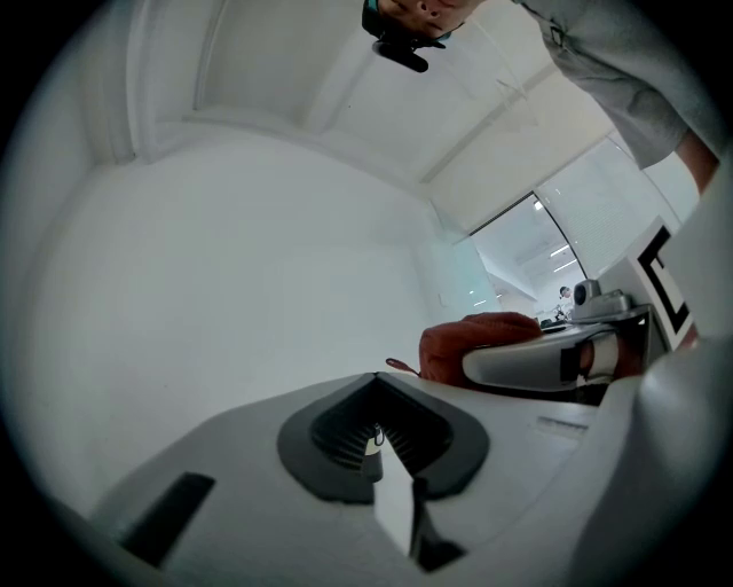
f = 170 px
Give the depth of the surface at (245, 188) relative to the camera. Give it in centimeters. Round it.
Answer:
around 64 cm
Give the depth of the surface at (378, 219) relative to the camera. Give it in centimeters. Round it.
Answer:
around 104 cm
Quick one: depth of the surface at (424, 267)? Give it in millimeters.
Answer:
around 1078 mm
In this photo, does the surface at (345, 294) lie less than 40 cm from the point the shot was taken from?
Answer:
no
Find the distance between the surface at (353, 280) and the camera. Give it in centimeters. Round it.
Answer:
around 76 cm
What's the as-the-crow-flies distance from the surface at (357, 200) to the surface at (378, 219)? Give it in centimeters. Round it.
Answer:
around 18 cm
